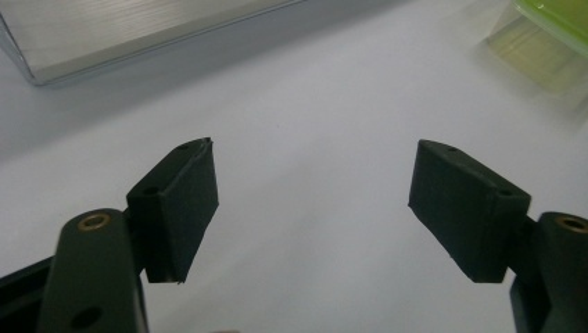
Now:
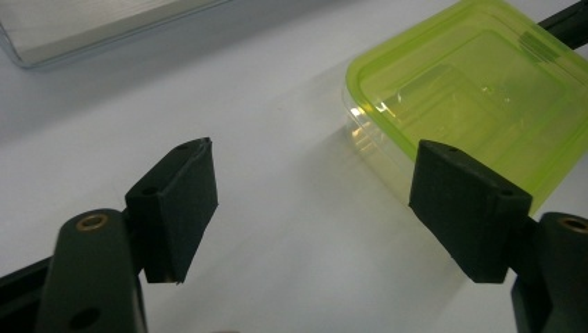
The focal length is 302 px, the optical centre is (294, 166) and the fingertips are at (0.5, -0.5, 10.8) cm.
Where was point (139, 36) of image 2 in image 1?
[147, 55]
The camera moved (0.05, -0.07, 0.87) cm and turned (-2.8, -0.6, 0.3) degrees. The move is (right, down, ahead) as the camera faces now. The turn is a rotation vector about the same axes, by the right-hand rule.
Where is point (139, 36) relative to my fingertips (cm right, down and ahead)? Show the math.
Match in image 1: (147, 55)
Lens distortion: small
Without the rotation = (147, 55) rotated by (2.8, 0.6, -0.3) degrees = (147, 39)
Disparity in x = 147 - 139 = 8 px, too small to triangulate
Estimated depth ≈ 20.7 cm
Right of the camera = (x - centre x) * depth / focal length = (139 - 294) * 20.7 / 302 = -10.6 cm
Down from the camera = (y - centre y) * depth / focal length = (36 - 166) * 20.7 / 302 = -8.9 cm
From the fingertips = (right, down, depth) - fingertips = (-10.6, -8.9, 20.7) - (0.5, -0.5, 10.8) = (-11.1, -8.4, 9.9) cm
Would the fingertips close on that exact spot? no
